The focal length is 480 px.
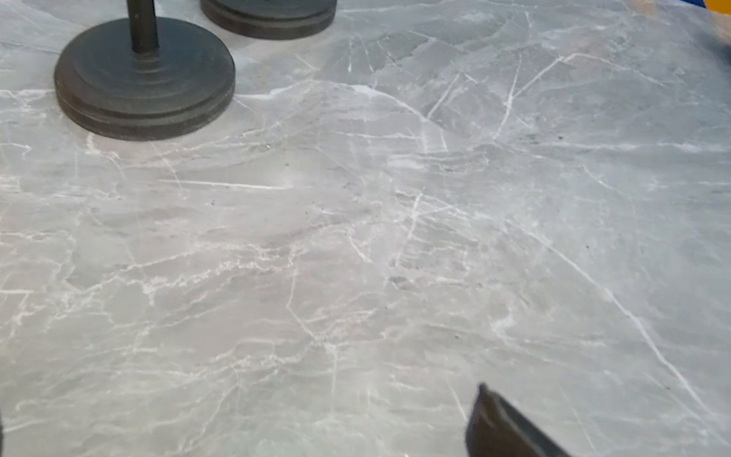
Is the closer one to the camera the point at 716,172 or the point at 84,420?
the point at 84,420

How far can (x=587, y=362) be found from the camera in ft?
0.76

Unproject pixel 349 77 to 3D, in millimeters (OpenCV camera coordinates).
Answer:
(-12, -98, 330)

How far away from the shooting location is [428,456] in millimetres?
188

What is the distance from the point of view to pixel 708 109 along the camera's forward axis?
39.9cm

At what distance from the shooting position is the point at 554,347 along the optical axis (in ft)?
0.76

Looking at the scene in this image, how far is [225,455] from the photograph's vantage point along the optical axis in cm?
16.6

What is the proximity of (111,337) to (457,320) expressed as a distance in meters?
0.14

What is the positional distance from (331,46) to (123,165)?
0.19m

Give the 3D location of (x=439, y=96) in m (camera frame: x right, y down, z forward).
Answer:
(0.046, -0.084, 0.338)

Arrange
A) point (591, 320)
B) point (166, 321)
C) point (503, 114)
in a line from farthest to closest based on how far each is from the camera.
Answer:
point (503, 114) → point (591, 320) → point (166, 321)

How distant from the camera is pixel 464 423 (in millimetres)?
199

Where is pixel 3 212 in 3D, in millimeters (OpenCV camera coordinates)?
(-168, -5, 192)

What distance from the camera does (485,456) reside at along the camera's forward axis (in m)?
0.11

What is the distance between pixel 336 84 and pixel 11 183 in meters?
0.21

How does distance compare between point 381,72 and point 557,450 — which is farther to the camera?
point 381,72

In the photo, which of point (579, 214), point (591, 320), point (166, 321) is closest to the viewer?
point (166, 321)

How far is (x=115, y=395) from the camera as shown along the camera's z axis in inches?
6.47

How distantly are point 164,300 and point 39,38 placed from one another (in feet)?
0.74

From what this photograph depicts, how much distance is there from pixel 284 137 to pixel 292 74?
6.7cm

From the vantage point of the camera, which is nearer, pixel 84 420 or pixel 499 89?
pixel 84 420

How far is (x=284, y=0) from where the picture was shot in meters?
0.34

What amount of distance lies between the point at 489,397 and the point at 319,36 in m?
0.31
